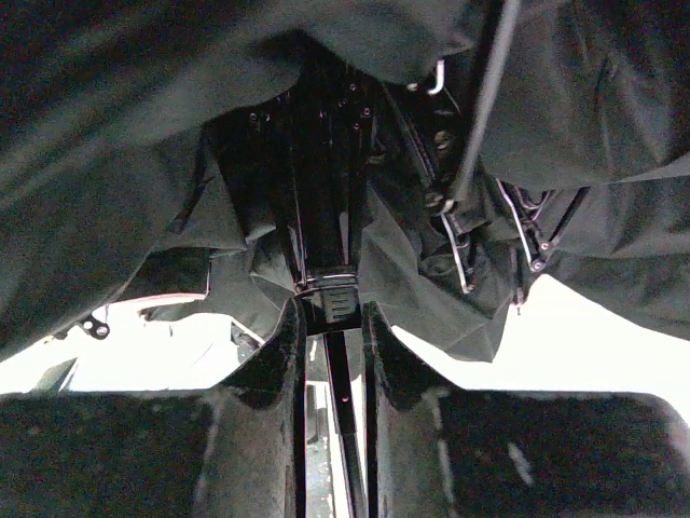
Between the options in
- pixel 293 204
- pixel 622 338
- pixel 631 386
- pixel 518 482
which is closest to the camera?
pixel 518 482

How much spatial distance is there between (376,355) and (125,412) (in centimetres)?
6.8

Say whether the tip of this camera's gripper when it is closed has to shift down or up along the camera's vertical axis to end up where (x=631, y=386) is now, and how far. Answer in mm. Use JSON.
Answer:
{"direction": "down", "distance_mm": 112}

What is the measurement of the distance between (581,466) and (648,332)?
56.1 cm

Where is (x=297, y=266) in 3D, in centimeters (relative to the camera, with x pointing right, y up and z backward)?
(-1.5, -0.2, -13.8)

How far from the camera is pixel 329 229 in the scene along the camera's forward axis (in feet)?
0.444

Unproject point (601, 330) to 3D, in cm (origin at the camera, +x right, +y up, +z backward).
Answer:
(30.9, -8.4, -50.3)

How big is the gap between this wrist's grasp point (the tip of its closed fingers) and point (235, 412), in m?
0.116

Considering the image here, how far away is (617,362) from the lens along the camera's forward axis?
459mm

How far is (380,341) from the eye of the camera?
0.340ft

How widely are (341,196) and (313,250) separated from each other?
0.066 ft

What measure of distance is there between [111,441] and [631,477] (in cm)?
3.8

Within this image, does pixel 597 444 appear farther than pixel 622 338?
No

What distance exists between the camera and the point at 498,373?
1.626 feet

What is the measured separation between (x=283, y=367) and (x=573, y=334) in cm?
51.9

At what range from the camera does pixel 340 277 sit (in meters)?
0.134

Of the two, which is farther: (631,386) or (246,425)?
(631,386)

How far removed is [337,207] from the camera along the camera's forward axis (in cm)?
13.8

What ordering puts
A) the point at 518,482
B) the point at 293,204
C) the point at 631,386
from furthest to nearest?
the point at 631,386 > the point at 293,204 > the point at 518,482

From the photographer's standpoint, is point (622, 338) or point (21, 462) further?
point (622, 338)

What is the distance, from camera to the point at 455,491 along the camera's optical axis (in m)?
0.029

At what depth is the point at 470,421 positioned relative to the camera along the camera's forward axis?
33 millimetres

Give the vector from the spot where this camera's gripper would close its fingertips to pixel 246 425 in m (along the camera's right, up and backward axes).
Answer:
(-0.005, 0.005, 0.117)

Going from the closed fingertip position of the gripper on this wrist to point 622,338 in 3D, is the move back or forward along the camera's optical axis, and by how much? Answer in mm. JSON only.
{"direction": "forward", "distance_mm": 334}

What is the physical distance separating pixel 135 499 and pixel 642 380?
52.6 cm

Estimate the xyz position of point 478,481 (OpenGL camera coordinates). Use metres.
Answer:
(0.010, -0.016, -0.030)

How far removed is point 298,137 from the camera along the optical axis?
13.3cm
